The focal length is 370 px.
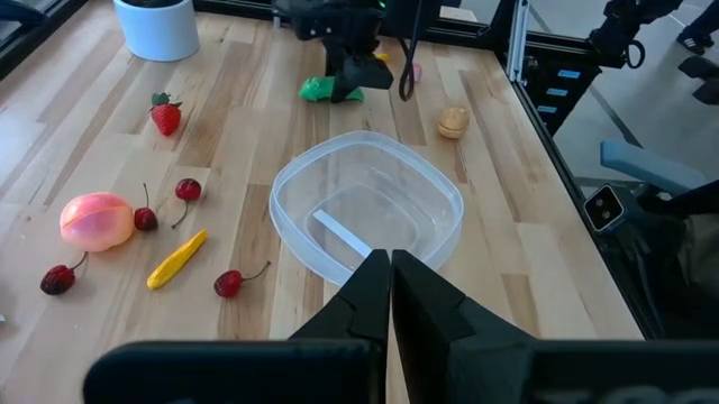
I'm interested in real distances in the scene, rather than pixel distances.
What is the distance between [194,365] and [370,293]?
0.144 ft

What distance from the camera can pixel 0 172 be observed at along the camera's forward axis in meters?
0.363

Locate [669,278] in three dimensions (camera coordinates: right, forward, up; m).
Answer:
(0.324, 0.380, -0.077)

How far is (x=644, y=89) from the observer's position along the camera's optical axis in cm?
246.4

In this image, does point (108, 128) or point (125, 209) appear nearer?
point (125, 209)

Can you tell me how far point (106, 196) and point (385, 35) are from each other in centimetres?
54.5

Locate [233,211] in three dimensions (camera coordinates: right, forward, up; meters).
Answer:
(-0.135, 0.380, -0.006)

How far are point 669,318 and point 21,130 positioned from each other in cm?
72.6

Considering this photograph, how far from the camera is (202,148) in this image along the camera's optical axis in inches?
16.91

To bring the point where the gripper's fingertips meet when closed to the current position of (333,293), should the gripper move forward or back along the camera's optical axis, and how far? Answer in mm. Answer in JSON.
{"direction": "forward", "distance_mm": 230}

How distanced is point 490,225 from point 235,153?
312mm

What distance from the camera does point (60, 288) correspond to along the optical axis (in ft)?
0.974

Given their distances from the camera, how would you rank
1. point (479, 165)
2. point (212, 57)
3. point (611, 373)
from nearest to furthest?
point (611, 373) < point (479, 165) < point (212, 57)

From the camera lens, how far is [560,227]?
43.6 cm

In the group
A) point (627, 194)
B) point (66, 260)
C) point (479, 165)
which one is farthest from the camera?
point (479, 165)

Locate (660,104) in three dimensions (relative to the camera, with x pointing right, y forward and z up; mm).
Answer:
(1952, 2359, 662)

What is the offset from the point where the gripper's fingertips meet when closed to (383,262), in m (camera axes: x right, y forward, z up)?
(-0.005, -0.015, 0.004)

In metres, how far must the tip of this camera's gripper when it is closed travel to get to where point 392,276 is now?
0.023

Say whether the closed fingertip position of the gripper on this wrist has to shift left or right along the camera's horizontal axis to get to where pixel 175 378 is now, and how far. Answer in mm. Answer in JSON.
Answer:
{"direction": "left", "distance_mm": 28}

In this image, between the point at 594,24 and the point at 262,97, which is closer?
the point at 262,97

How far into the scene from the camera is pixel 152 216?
1.141 feet

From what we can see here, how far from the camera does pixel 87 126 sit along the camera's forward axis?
42.4 cm

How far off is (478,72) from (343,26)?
1.048 ft

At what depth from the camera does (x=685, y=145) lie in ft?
6.864

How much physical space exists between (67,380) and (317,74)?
1.546ft

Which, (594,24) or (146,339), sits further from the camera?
(594,24)

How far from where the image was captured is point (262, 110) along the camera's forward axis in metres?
0.491
